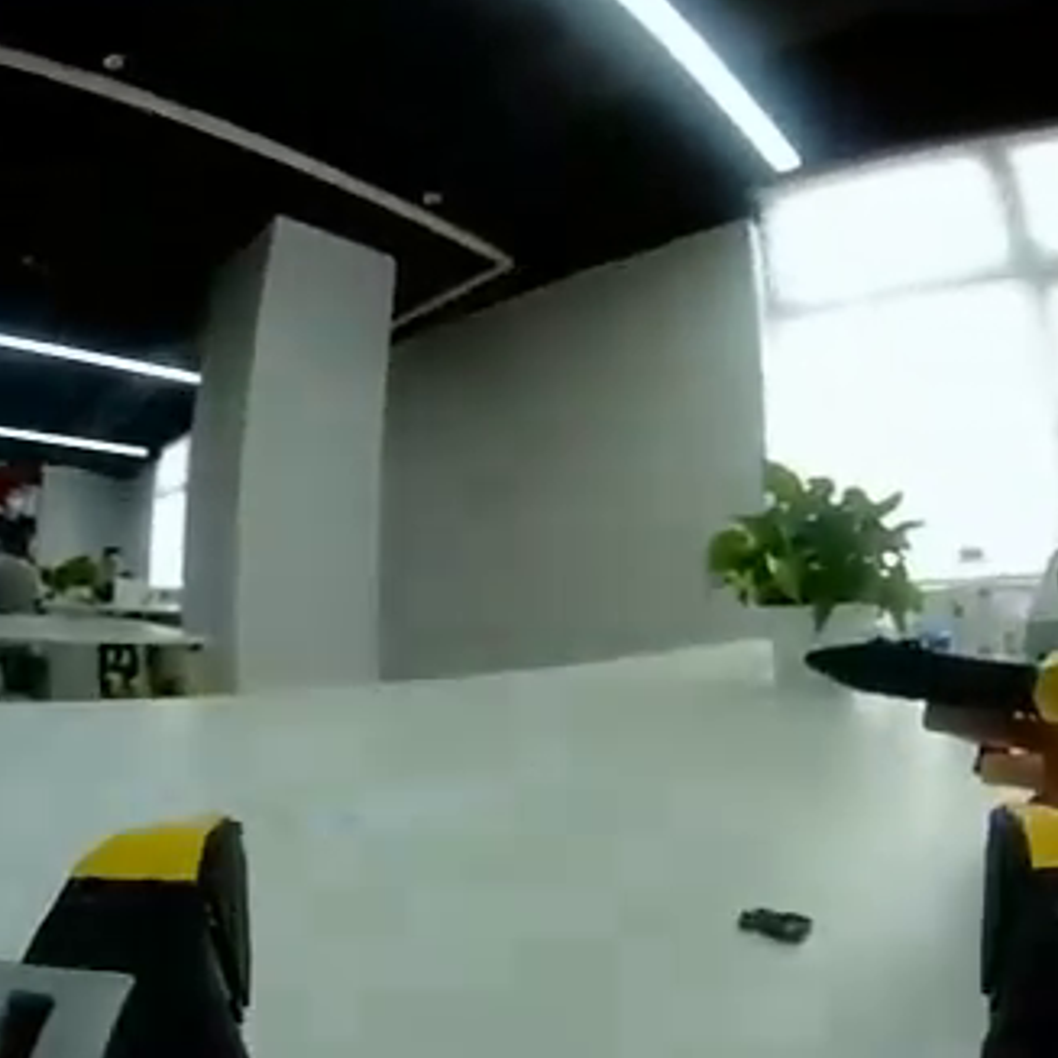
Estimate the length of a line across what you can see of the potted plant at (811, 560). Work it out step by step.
True size ≈ 30.8 cm
Endpoints: (744, 603), (898, 507)
Apparent size = √((898 − 744)² + (603 − 507)²) = 181 px
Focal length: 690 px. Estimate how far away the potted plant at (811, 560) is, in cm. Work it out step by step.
Depth = focal length × true size ÷ apparent size = 690 × 30.8 ÷ 181 = 117.4 cm
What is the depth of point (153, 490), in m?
5.108
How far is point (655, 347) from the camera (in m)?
3.092
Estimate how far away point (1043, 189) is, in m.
2.122
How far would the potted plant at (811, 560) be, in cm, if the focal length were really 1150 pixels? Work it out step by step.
Depth = focal length × true size ÷ apparent size = 1150 × 30.8 ÷ 181 = 195.7 cm
